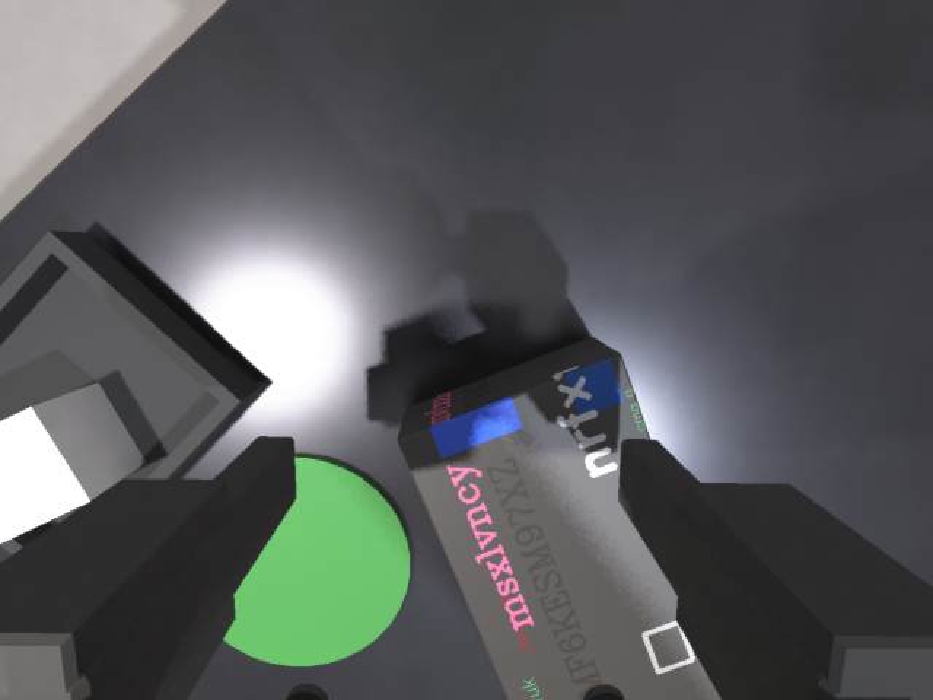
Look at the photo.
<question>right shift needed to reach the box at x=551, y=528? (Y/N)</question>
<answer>Y.</answer>
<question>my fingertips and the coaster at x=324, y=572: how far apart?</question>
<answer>99 mm.</answer>
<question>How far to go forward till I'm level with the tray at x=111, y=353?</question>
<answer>54 mm.</answer>
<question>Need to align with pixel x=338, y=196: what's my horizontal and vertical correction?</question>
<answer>Left: 43 mm, up: 80 mm.</answer>
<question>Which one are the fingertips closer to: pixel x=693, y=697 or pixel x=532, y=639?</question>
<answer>Pixel x=532, y=639.</answer>
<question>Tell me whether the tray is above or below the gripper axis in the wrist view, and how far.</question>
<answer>Up: 24 mm.</answer>
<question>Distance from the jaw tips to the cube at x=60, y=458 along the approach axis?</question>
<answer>19 mm.</answer>
